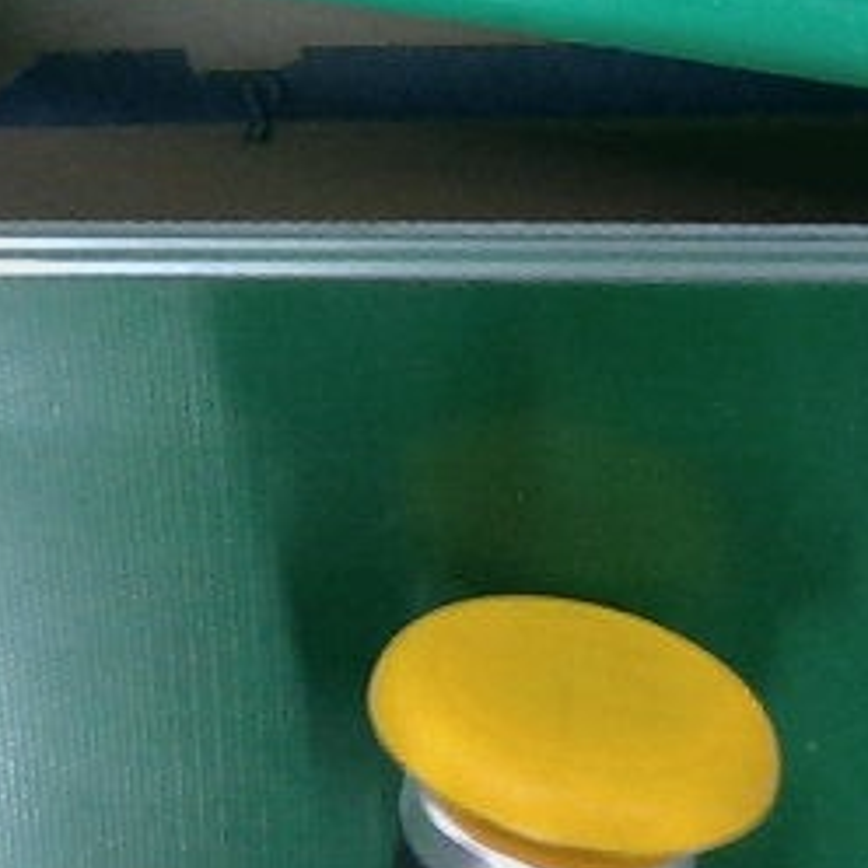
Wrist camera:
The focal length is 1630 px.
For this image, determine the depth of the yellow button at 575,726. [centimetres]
15.5 cm
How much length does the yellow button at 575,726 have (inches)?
1.6 in
